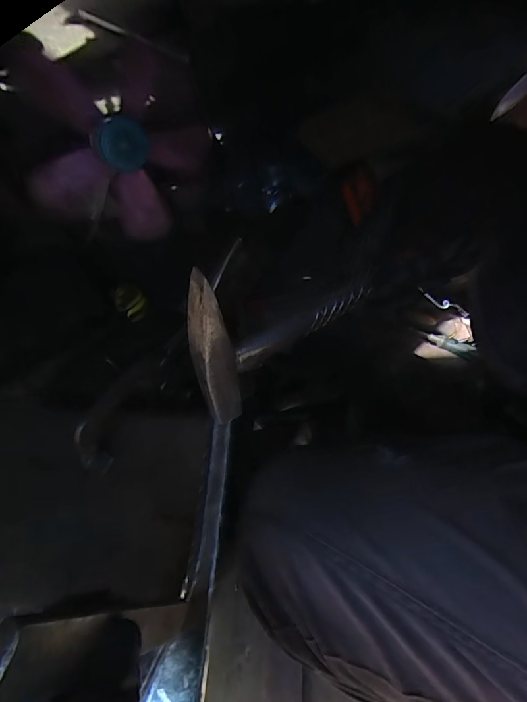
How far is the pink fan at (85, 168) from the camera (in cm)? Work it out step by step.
Edge pixels: (27, 45), (164, 236)
True size ≈ 36.1 cm
Size in pixels = √((164 − 27)² + (236 − 45)²) = 235 px
Focal length ≈ 400 px
Depth = focal length × true size ÷ size in pixels = 400 × 36.1 ÷ 235 = 61.4 cm
